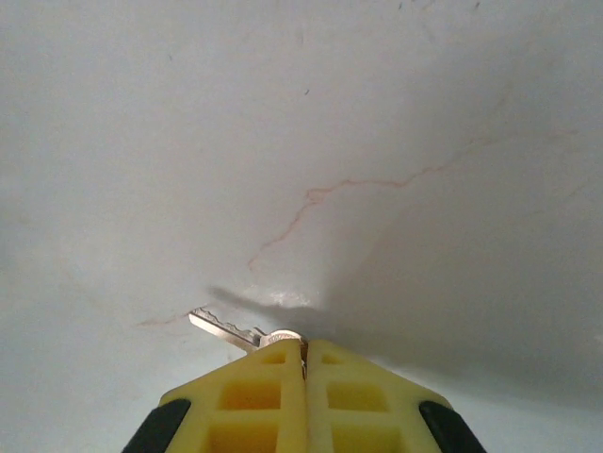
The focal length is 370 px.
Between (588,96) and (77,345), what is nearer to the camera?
(588,96)

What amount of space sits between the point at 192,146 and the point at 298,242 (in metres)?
0.04

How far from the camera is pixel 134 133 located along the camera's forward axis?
0.11 metres

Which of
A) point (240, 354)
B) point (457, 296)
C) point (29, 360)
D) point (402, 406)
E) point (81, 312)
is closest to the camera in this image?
point (402, 406)

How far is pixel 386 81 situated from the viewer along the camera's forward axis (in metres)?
0.08

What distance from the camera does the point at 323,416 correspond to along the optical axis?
0.06 meters

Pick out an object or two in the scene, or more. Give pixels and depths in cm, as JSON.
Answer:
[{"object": "pale table", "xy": [377, 113], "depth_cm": 7.9}, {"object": "key", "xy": [226, 327], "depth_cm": 11.3}]

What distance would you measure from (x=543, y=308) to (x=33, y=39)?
155 mm

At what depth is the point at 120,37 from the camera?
0.10 m

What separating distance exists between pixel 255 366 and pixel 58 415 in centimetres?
15.4

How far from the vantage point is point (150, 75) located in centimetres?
9.8

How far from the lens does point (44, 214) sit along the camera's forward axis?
0.13m

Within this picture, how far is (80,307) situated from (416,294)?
0.12 meters

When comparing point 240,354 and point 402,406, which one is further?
point 240,354

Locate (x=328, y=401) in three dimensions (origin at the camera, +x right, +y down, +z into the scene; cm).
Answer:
(0.5, 3.1, 6.6)

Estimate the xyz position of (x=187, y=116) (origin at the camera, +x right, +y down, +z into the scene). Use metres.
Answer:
(-0.030, -0.029, 0.098)

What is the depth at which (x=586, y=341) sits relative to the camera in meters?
0.07

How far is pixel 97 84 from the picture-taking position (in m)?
0.11
